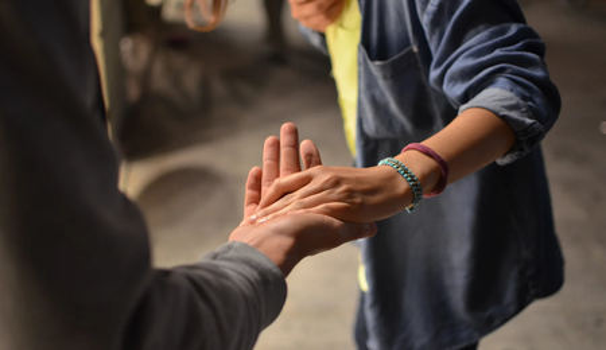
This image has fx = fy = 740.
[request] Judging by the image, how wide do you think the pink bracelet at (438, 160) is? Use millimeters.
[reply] 61 mm.
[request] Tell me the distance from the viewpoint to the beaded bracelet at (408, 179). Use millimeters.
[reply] 861 mm.
